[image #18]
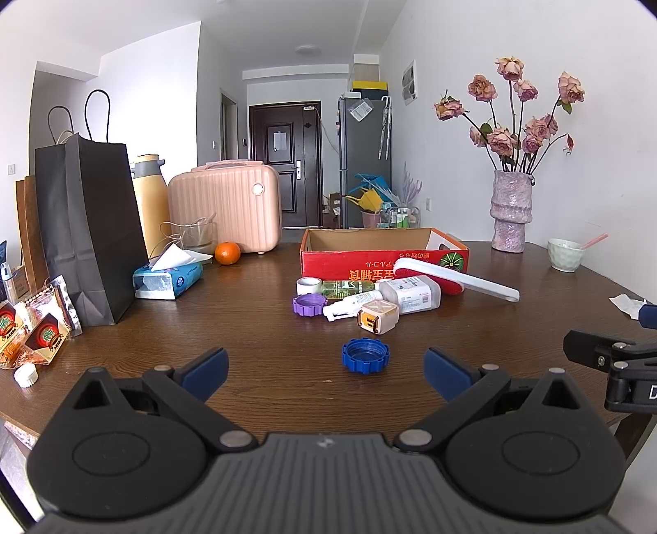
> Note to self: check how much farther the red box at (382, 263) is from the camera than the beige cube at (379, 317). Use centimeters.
15.8
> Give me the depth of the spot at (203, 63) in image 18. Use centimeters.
246.7
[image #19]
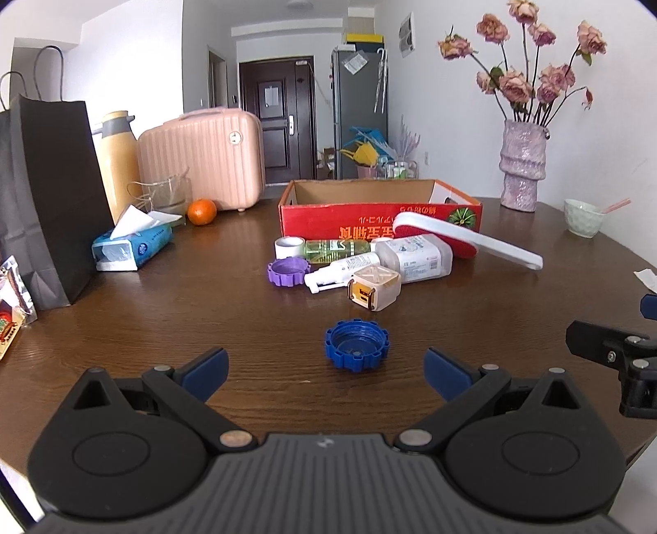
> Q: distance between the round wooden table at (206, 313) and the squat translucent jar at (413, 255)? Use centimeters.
25.0
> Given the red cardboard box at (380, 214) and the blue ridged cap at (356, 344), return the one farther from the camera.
red cardboard box
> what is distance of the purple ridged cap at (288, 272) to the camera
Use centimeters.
39.9
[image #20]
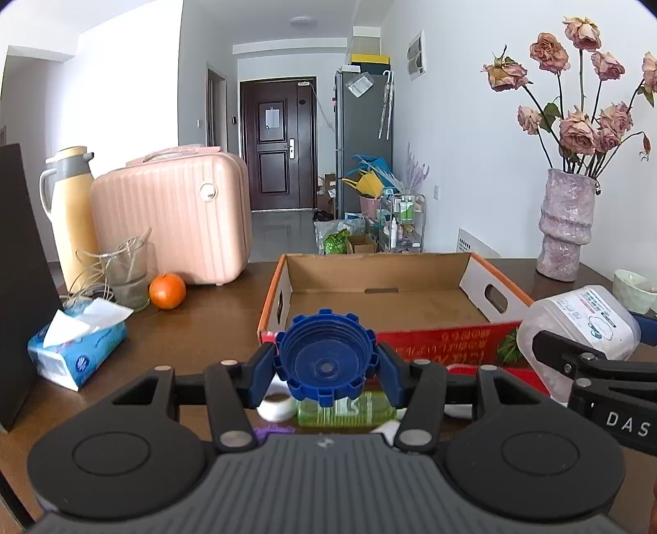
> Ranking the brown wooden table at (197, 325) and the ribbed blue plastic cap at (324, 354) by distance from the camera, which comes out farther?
brown wooden table
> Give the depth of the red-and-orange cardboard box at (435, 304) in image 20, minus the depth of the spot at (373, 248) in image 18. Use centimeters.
-30.6
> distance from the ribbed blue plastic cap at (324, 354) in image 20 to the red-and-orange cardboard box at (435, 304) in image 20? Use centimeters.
36.9
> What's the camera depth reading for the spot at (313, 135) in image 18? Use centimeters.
465.3
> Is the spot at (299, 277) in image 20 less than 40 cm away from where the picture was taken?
No
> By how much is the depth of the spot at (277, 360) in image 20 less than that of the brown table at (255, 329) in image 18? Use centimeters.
29.7
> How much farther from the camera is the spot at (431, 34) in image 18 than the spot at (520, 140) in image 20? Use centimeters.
65.5
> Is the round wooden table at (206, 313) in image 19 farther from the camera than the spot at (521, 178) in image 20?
No
